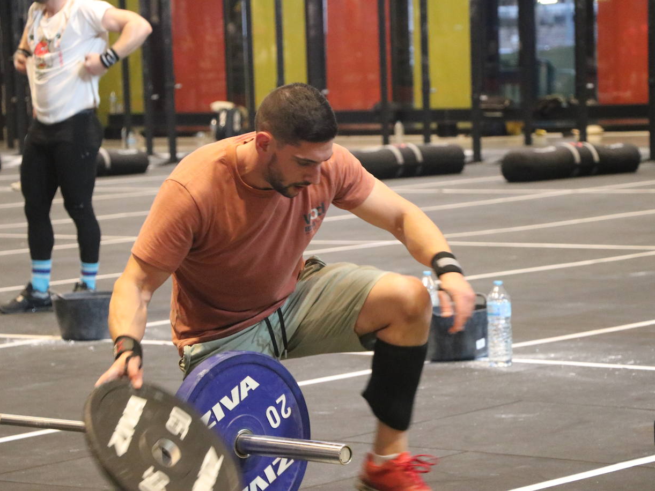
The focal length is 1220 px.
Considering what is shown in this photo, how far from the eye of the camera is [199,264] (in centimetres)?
322

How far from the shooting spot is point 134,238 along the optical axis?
9204 mm

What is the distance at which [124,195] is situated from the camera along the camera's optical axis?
1285 cm

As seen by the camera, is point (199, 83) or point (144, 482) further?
point (199, 83)

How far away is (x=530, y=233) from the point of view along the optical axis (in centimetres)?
876

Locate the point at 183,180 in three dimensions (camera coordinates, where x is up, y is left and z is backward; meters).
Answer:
(0.16, 0.37, -3.09)

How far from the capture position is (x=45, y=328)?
6.02 metres

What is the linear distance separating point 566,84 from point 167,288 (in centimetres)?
1360

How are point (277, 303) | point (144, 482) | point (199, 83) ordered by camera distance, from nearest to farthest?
1. point (144, 482)
2. point (277, 303)
3. point (199, 83)

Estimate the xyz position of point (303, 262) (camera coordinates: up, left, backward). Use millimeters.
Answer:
(-51, 71, -3562)

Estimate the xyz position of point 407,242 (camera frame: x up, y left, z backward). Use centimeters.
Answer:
(1, -22, -338)

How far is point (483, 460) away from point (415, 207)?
31.4 inches

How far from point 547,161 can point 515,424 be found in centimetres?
893

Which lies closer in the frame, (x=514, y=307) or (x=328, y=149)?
(x=328, y=149)

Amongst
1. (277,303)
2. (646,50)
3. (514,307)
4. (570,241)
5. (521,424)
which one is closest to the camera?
(277,303)

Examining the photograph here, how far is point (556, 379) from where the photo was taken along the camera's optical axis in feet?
15.0

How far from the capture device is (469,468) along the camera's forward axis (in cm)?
353

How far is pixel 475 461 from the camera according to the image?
11.8 ft

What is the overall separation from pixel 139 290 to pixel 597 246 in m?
5.42

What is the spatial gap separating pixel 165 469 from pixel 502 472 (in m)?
1.11

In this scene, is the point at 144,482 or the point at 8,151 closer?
the point at 144,482

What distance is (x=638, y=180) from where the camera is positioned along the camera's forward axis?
12.4 metres

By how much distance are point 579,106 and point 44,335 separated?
35.9 feet
